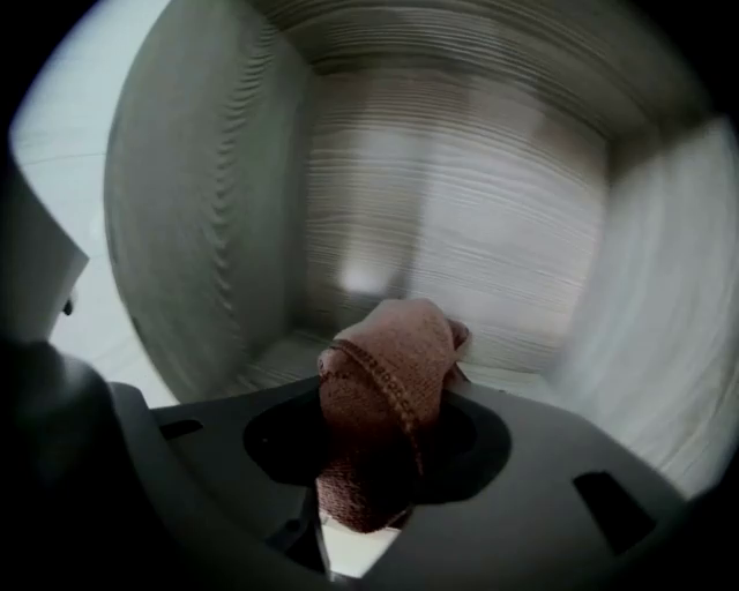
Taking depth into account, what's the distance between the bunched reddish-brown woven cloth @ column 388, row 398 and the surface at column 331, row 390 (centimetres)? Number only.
2.6
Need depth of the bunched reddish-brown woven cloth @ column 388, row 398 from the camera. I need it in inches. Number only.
2.6
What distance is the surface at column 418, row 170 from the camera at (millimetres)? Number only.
109
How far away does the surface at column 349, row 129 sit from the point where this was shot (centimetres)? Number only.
10.9
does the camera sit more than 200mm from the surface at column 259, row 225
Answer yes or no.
no
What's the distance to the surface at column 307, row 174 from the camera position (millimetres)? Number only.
129
